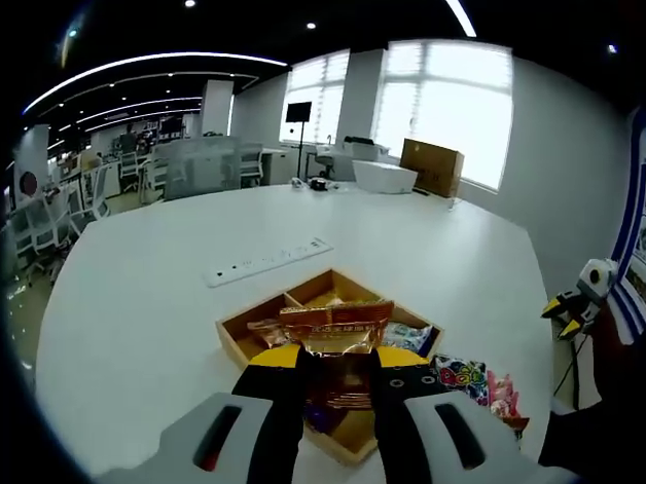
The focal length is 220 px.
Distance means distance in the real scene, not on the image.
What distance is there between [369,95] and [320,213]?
8.486 ft

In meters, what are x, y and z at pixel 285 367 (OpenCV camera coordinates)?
(-0.017, 0.055, 0.083)

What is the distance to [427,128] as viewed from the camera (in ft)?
6.633

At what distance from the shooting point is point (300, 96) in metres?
3.405

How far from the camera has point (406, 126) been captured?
2208 millimetres

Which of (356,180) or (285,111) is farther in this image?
(285,111)

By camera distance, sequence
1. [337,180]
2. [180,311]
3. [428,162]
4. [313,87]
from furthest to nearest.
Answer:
[313,87], [428,162], [337,180], [180,311]

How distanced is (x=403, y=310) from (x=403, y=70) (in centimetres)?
297.6

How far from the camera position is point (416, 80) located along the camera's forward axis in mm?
1890

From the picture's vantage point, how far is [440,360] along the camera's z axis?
0.713 ft

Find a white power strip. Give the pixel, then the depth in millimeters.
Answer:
[265,262], 413 millimeters

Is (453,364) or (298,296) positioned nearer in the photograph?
(453,364)

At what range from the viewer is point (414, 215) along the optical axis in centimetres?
83.5

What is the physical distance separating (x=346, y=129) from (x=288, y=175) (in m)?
1.175

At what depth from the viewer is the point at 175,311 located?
10.22 inches

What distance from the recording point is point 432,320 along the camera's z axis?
0.310 metres

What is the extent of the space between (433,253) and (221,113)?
5495mm

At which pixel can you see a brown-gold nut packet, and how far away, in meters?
(337, 323), 0.109 meters

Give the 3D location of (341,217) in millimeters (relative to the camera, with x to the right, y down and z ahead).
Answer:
(58, -80, 692)

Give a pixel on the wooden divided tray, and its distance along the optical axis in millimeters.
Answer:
(268, 302), 258 millimeters

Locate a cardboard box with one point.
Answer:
(433, 166)
